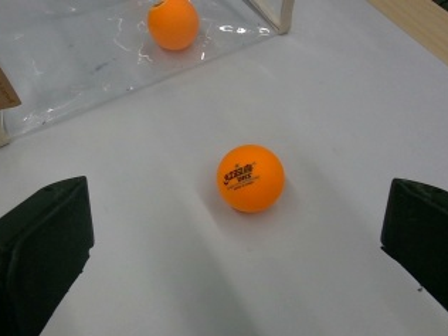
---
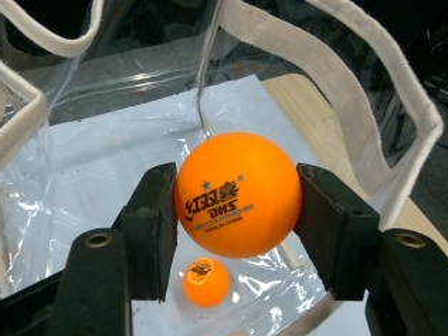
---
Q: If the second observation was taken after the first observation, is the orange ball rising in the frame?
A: No
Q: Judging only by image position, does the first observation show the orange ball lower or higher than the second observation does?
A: Higher
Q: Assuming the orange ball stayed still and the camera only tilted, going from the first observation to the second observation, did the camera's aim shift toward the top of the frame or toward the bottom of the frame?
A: Toward the top of the frame
